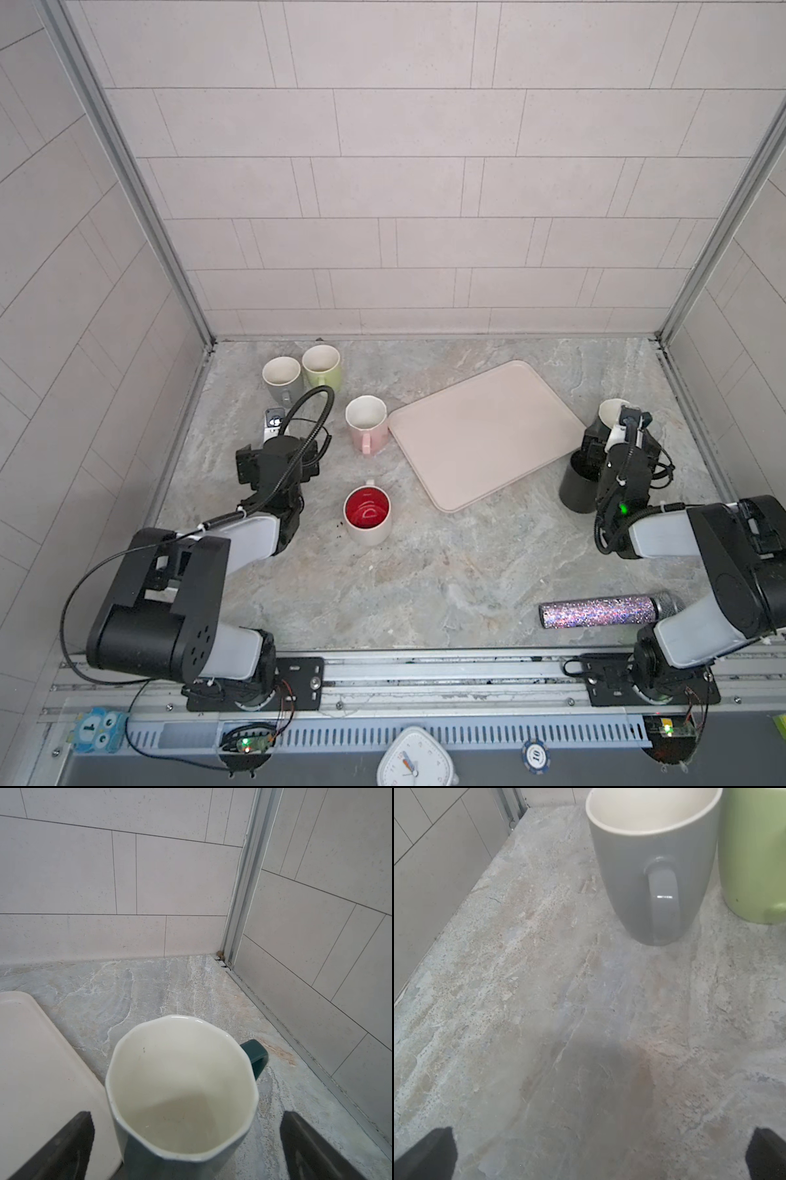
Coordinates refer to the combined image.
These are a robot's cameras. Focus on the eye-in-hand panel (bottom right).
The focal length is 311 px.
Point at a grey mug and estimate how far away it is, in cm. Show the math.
Position in the image: (653, 861)
Opposite edges: (592, 840), (713, 858)
Size in pixels = √((713 − 592)² + (858 − 840)²) = 122 px
Actual size ≈ 7.4 cm
Distance = focal length × actual size ÷ size in pixels = 311 × 7.4 ÷ 122 = 18.9 cm
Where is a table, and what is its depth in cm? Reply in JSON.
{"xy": [604, 1031], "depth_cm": 21.5}
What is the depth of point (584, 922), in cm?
28.0
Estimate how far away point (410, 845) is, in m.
0.324
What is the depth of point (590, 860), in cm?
33.5
